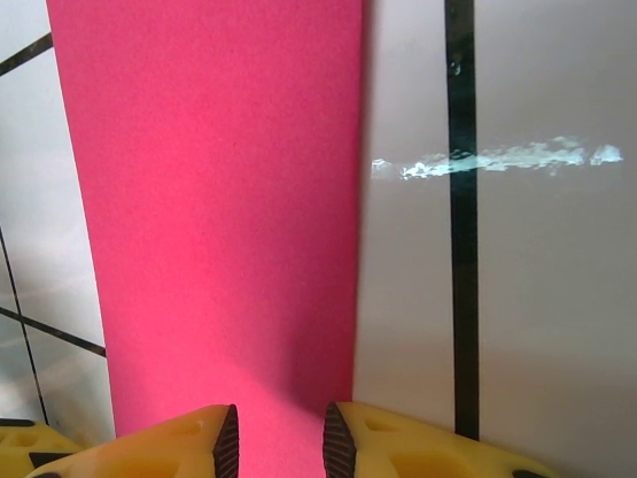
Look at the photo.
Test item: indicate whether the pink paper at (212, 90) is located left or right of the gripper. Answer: left
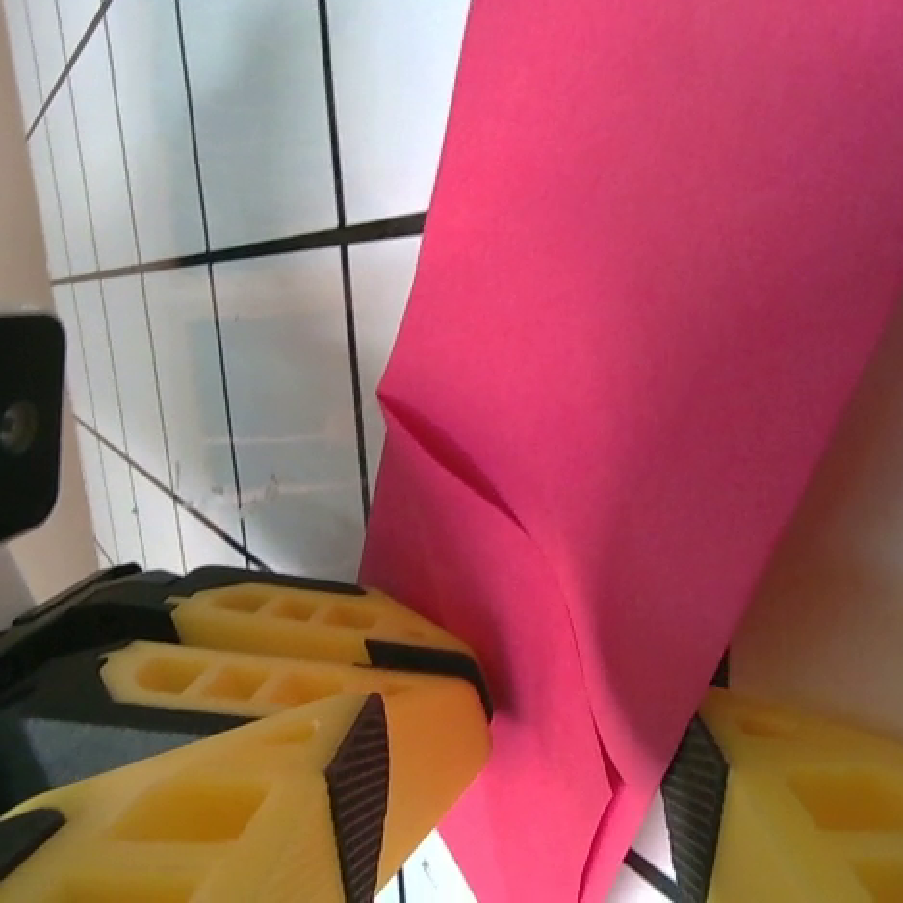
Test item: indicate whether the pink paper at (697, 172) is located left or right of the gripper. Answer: right
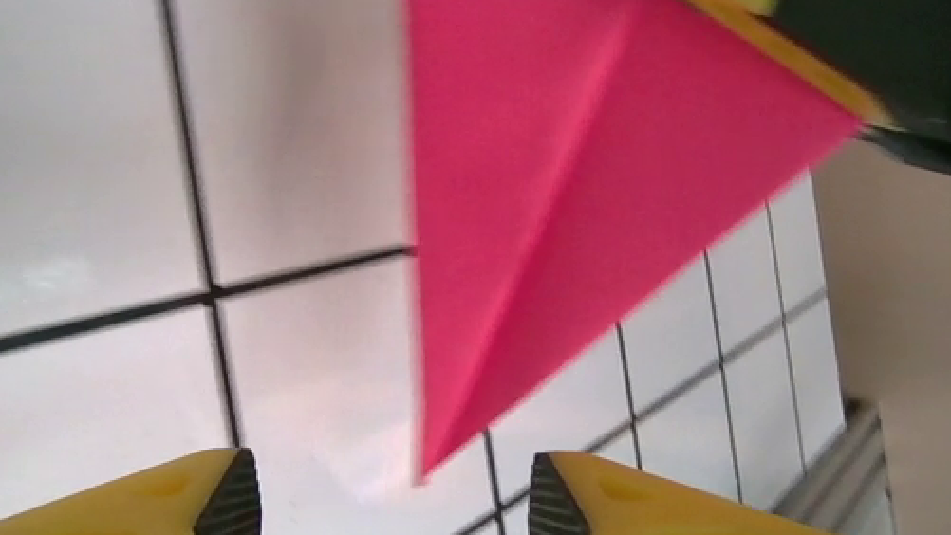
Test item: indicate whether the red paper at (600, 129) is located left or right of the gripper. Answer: right
